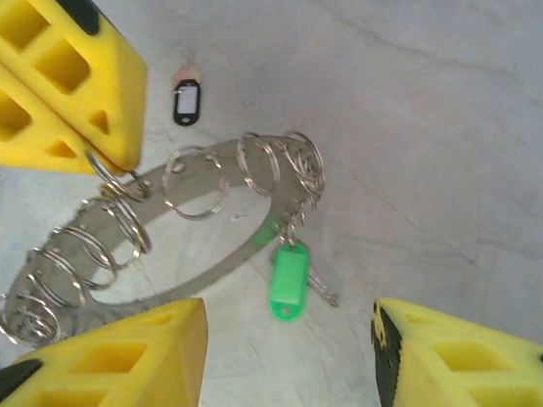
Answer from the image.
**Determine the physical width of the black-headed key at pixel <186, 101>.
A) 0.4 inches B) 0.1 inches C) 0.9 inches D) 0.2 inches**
C

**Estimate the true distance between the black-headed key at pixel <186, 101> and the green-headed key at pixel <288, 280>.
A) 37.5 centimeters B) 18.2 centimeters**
B

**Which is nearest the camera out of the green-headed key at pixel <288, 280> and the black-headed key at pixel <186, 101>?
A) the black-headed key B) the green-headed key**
B

